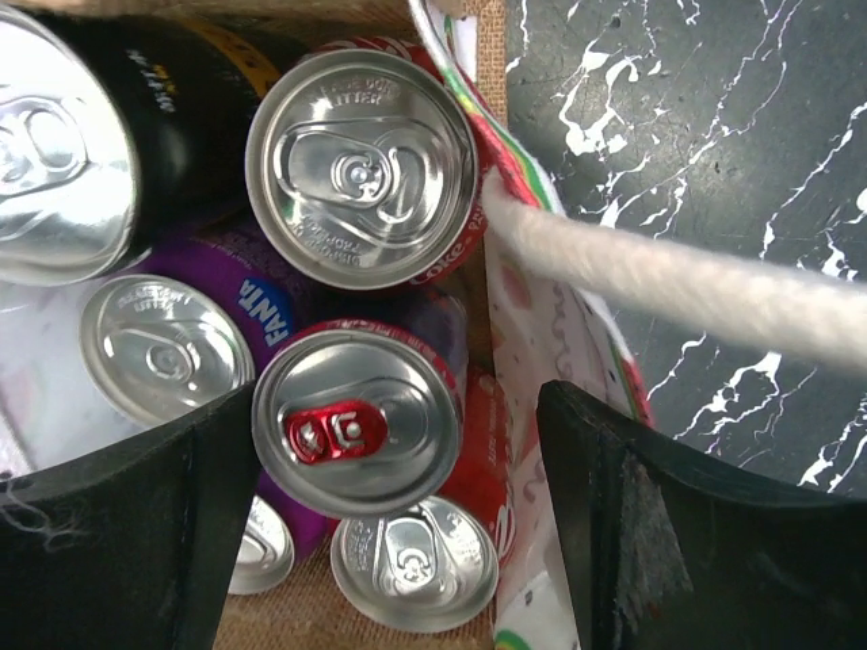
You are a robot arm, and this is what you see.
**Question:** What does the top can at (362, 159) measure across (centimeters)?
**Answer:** 5.4

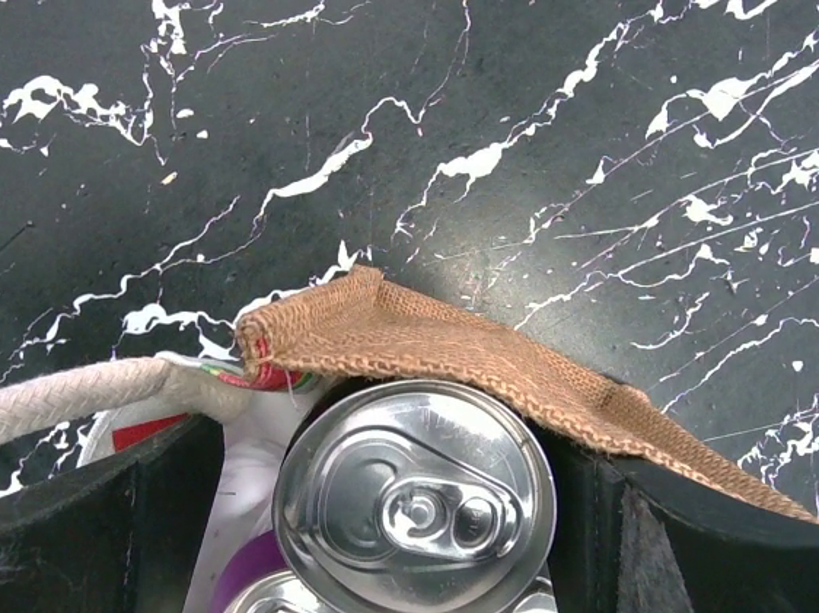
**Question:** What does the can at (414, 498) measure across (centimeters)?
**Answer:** 5.6

